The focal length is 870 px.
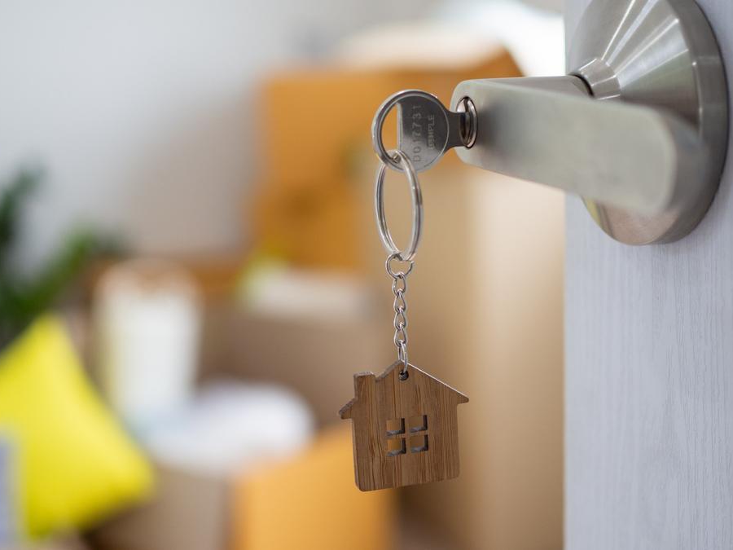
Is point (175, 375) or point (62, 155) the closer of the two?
point (175, 375)

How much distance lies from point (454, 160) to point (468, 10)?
86 centimetres

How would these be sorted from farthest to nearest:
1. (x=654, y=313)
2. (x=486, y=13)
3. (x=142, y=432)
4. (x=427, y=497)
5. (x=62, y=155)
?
(x=62, y=155), (x=427, y=497), (x=142, y=432), (x=486, y=13), (x=654, y=313)

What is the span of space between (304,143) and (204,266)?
560mm

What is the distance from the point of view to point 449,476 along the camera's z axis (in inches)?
11.4

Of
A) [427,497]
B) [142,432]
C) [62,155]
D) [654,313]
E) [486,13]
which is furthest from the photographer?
[62,155]

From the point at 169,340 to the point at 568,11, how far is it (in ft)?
6.20

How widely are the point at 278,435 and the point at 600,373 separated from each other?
5.78 ft

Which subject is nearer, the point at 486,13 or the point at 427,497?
the point at 486,13

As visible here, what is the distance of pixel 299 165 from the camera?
120 inches

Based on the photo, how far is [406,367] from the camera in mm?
297

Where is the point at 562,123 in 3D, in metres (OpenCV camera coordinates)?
(0.05, -0.04, 0.21)

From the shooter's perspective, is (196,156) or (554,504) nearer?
(554,504)

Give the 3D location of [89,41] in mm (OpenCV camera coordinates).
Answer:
(-933, -784, 2916)

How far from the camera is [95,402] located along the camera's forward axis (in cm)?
200

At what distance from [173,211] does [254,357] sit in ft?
3.01

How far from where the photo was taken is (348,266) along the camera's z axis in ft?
9.74

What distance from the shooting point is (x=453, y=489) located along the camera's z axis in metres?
2.33

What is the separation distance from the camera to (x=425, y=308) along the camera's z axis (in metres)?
2.34

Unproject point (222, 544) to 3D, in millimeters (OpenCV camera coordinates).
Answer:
(-298, 558, 1800)

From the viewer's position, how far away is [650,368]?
0.28 meters

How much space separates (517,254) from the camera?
86.6 inches

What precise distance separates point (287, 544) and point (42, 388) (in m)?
0.63
